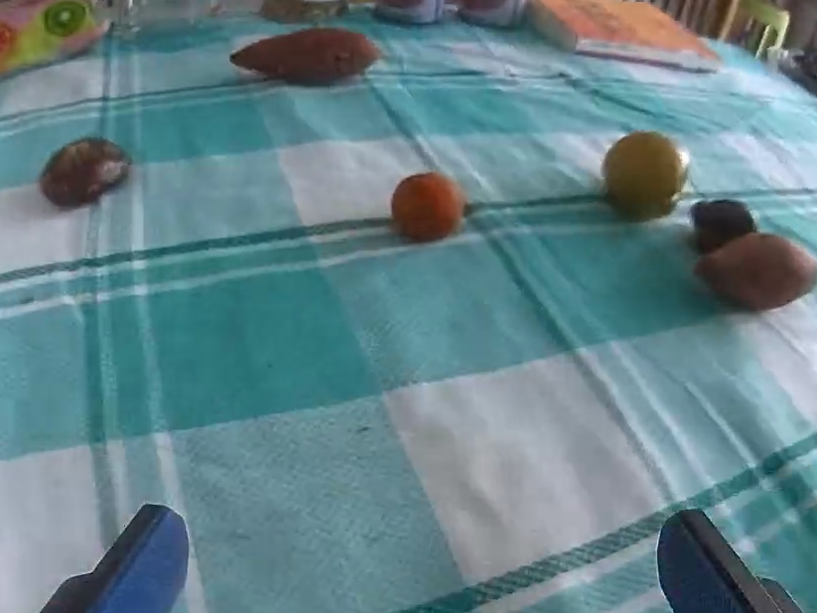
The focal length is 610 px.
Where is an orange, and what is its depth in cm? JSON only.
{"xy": [429, 206], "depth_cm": 26.8}
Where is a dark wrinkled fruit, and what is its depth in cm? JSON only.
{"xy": [87, 166], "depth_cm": 25.9}
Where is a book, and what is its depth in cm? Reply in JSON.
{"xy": [578, 22], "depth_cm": 52.6}
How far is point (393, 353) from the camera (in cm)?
22.8
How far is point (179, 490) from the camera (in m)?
0.176
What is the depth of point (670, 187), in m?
0.305
